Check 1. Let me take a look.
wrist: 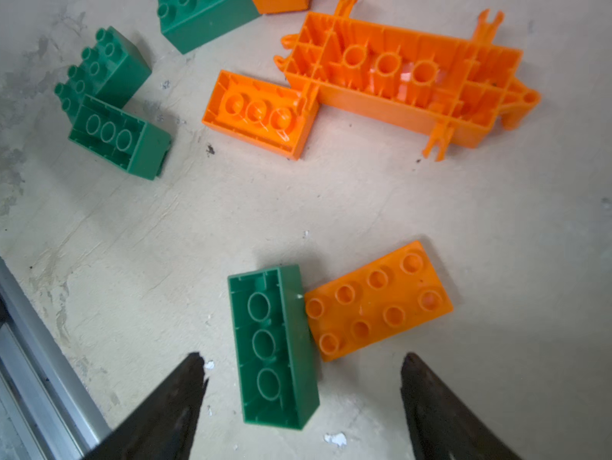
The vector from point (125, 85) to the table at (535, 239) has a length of 0.260 meters.
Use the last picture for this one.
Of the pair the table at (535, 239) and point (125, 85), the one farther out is point (125, 85).
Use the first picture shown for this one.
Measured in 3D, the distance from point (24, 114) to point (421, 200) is 0.337 meters.
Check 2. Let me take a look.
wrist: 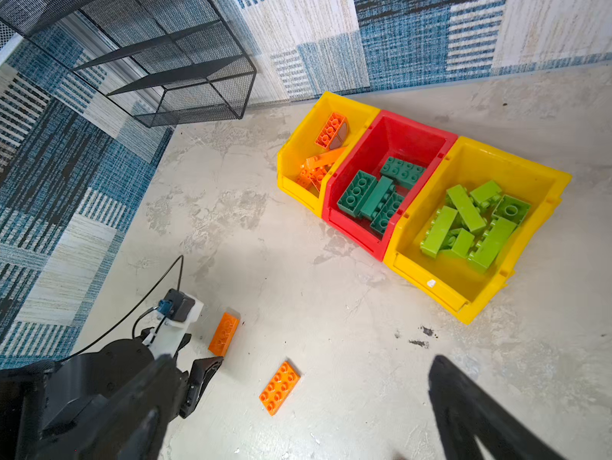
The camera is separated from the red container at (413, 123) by 0.368 meters.
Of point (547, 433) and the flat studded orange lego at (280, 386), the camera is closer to point (547, 433).
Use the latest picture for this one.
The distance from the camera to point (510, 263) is 0.268 meters.
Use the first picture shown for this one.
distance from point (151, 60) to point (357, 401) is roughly 0.249 meters
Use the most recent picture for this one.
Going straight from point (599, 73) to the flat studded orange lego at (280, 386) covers 0.622 meters.
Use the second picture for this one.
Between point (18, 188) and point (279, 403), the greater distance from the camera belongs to point (18, 188).
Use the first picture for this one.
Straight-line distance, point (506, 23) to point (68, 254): 0.308 meters.
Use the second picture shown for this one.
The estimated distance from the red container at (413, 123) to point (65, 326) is 0.903 meters.
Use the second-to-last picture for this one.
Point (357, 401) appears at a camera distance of 0.128 meters.
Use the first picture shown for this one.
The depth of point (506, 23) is 0.122 meters.
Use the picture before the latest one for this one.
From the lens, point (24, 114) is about 0.228 meters away.
